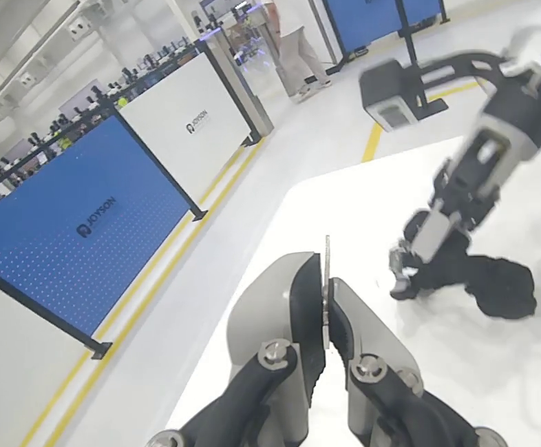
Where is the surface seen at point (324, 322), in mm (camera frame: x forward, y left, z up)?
(116, -20, -36)

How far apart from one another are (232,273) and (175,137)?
1.702 m

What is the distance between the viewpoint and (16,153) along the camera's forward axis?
5.178 meters

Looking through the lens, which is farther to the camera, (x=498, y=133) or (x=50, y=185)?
(x=50, y=185)

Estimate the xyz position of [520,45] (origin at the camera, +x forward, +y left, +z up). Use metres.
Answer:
(0.218, -0.172, 0.126)

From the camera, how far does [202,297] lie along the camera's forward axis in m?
2.262

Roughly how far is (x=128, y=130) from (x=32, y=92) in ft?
11.390

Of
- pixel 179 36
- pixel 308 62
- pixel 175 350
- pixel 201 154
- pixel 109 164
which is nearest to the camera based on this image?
pixel 175 350

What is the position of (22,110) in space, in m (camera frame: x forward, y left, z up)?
(5.428, 3.583, 1.618)

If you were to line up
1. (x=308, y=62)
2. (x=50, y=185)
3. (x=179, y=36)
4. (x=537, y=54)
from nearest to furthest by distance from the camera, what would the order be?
1. (x=537, y=54)
2. (x=50, y=185)
3. (x=308, y=62)
4. (x=179, y=36)

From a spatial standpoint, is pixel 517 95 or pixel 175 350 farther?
pixel 175 350

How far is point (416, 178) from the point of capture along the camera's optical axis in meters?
0.618

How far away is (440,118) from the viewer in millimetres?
2267

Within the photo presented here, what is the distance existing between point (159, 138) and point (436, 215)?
10.772 ft

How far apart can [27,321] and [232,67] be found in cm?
290.1

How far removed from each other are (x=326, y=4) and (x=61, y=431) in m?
4.687

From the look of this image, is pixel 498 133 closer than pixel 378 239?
Yes

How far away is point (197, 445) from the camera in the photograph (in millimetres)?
66

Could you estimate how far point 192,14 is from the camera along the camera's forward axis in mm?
4847

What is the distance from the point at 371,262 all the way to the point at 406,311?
0.120 m

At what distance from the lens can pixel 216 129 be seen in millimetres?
3692

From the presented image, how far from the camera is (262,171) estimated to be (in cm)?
336.5

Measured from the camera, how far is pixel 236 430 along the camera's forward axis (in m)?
0.068
